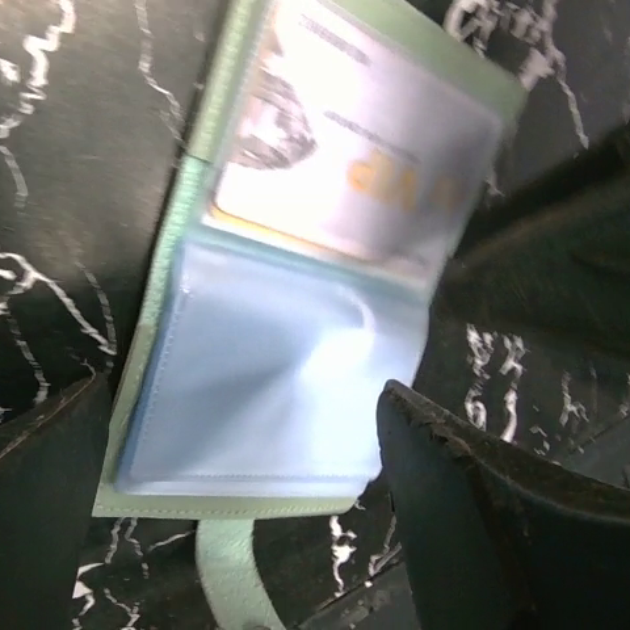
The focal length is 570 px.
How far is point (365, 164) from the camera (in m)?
0.161
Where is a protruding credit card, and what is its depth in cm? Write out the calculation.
Location: (364, 145)
Endpoints: (328, 254), (393, 48)
Size in pixels = sqrt((393 - 328)**2 + (254 - 48)**2) = 216 px
Physical size ~ 5.9 cm
Distance = focal length * physical size / size in pixels = 570 * 5.9 / 216 = 15.6 cm
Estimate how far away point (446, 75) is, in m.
0.166
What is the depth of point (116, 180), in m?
0.134
